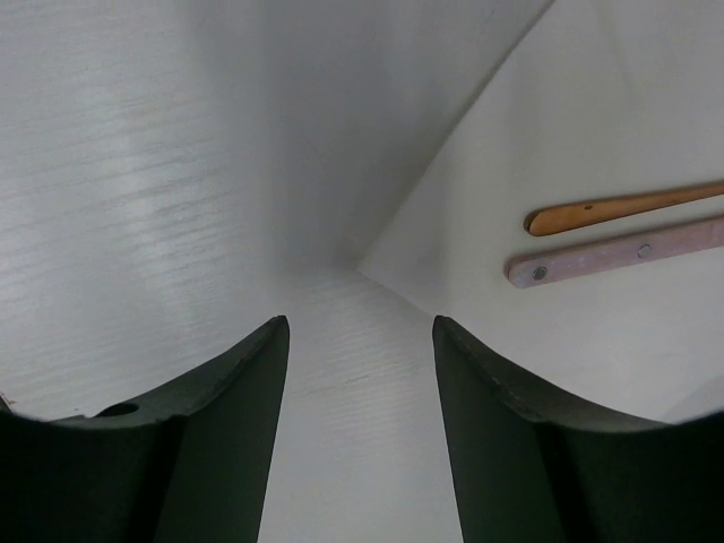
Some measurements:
The real-world distance between pixel x=214, y=248 and pixel x=395, y=454 is approximately 14 centimeters.
The real-world distance between pixel x=166, y=130 and pixel x=298, y=410 is approximately 13 centimeters.
The real-world distance between pixel x=165, y=239 and pixel x=408, y=496 is approximately 18 centimeters.
When pixel x=298, y=410 and pixel x=166, y=130 are compared by distance to the camera, the closer is pixel x=166, y=130.
The camera is separated from pixel x=214, y=248 by 16 centimeters.
How much farther pixel x=395, y=454 is than pixel x=165, y=239 from the camera: 6 centimeters.
